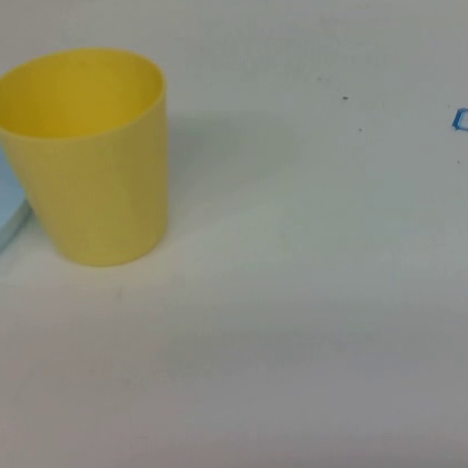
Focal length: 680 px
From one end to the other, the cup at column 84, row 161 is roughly 104 mm.
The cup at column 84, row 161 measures 67 mm across.
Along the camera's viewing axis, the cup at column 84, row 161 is 271 mm out.
